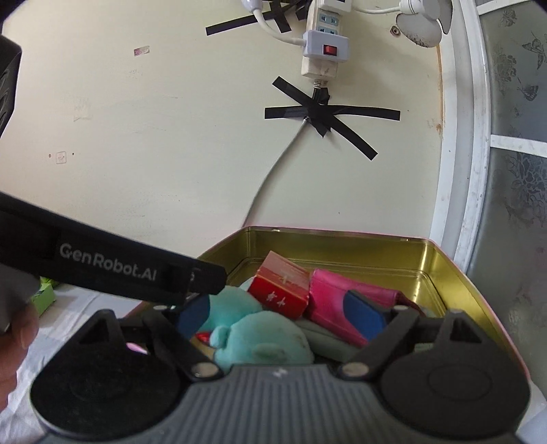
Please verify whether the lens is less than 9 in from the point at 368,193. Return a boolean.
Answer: False
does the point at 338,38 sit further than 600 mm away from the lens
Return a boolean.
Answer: False
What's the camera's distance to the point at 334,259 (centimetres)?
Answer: Approximately 39.6 cm.
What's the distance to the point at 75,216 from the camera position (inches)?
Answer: Approximately 15.3 in.
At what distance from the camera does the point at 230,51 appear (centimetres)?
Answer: Approximately 32.2 cm.
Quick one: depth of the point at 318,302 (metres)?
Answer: Approximately 0.218 m.
